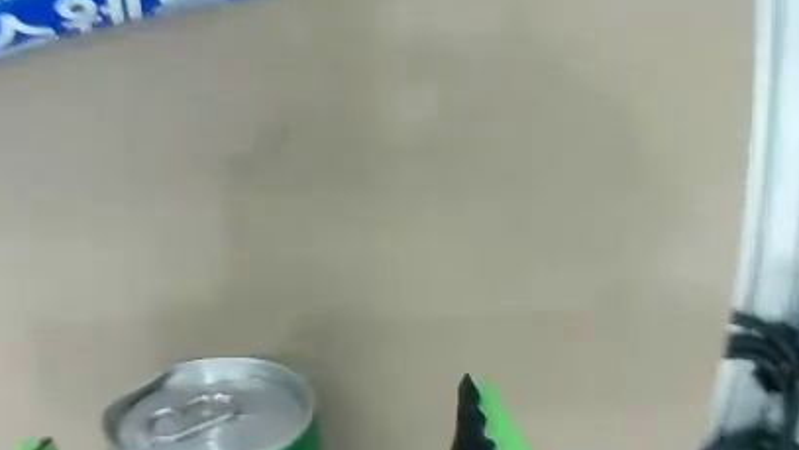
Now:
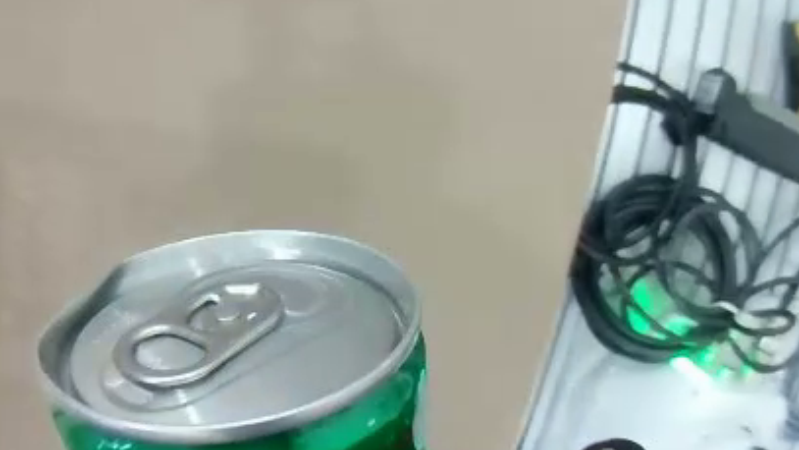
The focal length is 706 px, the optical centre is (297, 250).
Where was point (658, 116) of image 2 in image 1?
[751, 364]
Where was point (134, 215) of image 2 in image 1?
out of view
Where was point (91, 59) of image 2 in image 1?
out of view
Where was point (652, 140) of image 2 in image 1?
[740, 395]
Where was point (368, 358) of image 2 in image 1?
on the gripper
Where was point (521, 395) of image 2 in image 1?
out of view
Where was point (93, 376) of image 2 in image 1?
on the gripper
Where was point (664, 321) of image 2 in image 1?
out of view
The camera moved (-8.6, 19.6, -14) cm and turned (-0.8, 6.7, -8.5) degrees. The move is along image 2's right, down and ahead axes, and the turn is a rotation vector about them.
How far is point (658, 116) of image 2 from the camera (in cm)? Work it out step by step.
Same point in image 1: (751, 364)
Lens distortion: too large to triangulate
Depth by eye: about 50.0 cm
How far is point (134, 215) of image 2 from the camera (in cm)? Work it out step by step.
Same point in image 1: out of view, so can't triangulate
Depth by eye: about 38.3 cm
